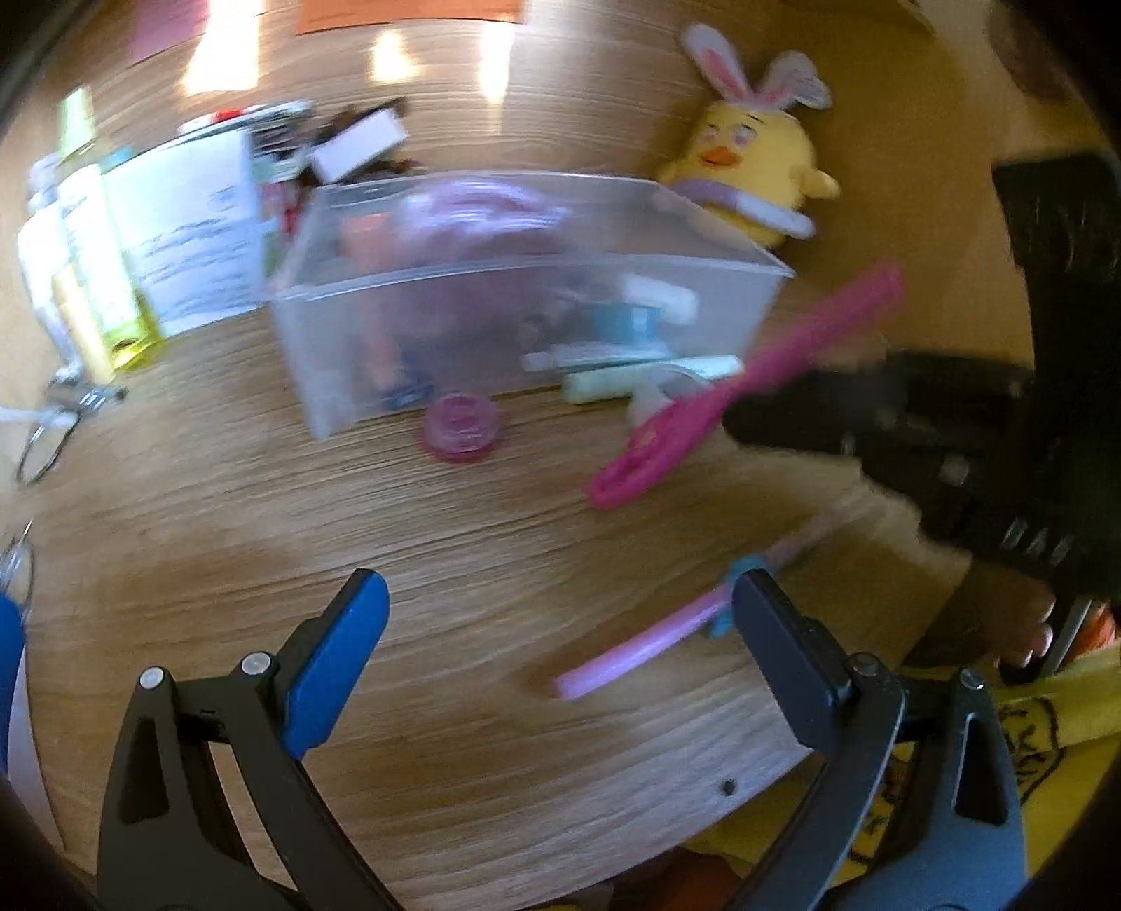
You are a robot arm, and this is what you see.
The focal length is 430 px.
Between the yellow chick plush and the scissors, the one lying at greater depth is the yellow chick plush.
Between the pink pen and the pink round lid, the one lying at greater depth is the pink round lid.
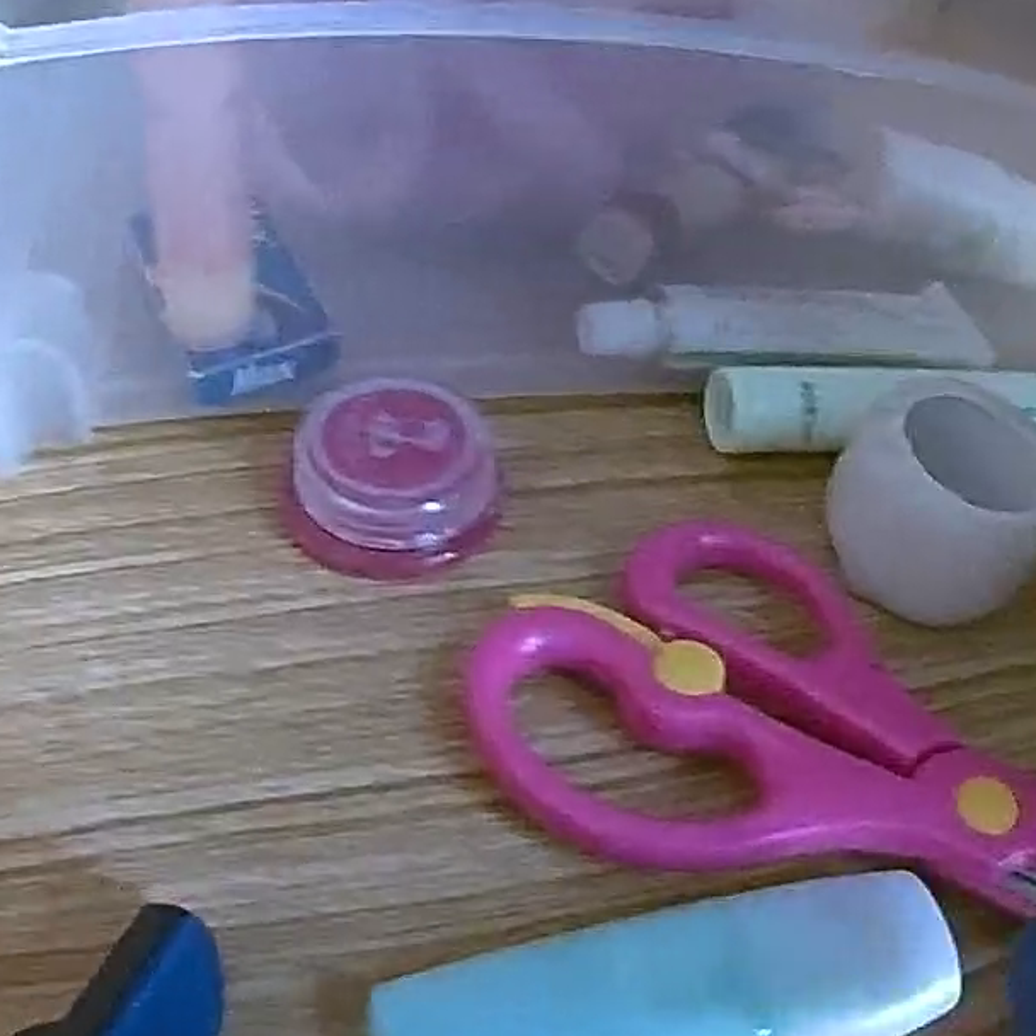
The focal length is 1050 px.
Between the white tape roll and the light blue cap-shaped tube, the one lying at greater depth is the white tape roll.
